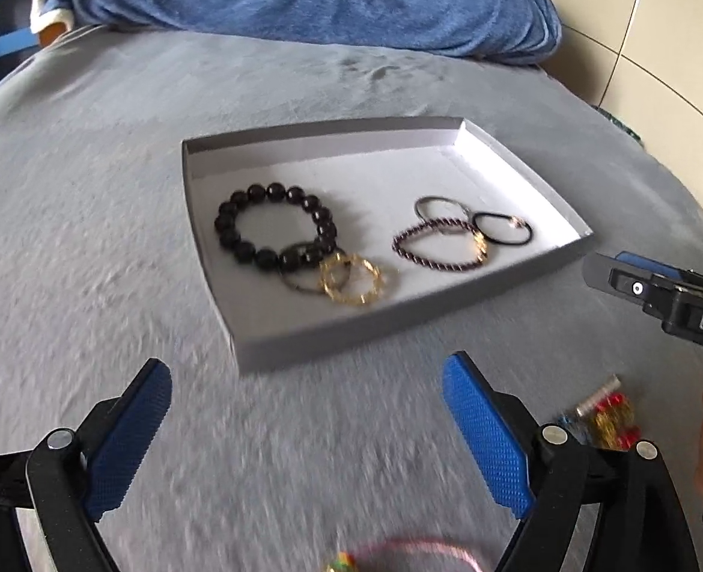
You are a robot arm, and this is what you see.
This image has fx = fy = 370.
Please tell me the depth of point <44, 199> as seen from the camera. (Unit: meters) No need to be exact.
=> Around 0.22m.
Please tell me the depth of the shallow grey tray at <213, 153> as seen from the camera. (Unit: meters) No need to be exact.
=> Around 0.26m.
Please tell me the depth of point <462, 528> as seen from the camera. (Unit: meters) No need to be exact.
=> Around 0.14m.
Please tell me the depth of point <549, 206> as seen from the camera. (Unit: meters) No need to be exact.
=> Around 0.30m.
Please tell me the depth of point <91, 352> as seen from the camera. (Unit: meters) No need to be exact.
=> Around 0.16m.
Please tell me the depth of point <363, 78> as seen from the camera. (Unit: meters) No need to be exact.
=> Around 0.49m.
